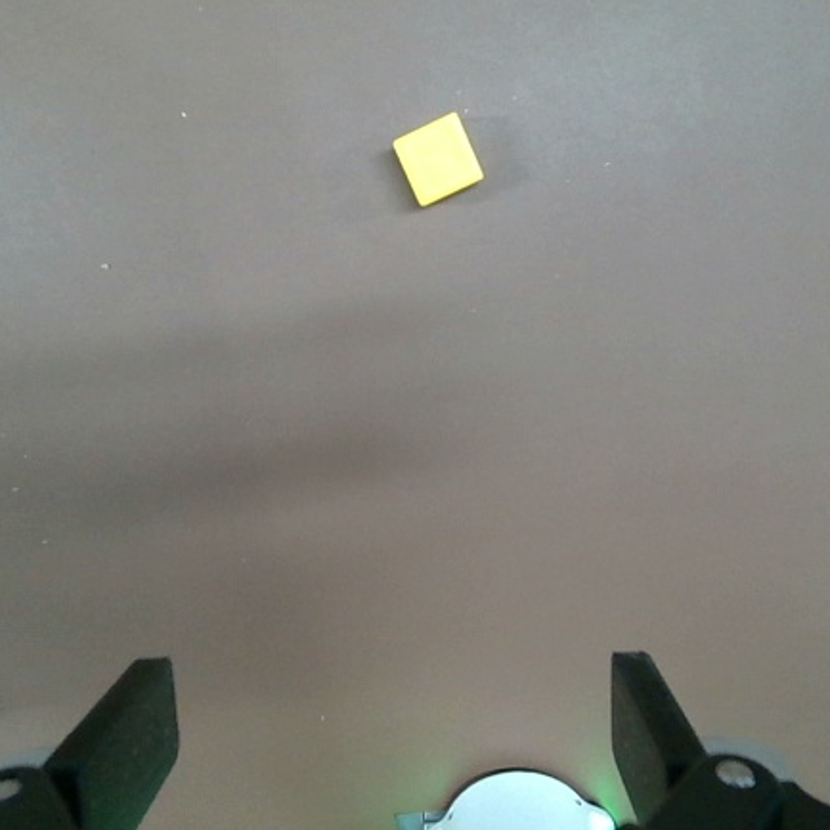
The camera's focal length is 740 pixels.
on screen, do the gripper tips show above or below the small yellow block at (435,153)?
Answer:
below
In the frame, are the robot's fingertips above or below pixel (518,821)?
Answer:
above
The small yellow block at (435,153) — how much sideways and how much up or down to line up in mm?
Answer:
9 right, 188 up
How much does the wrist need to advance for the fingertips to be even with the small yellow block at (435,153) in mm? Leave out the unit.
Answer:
382
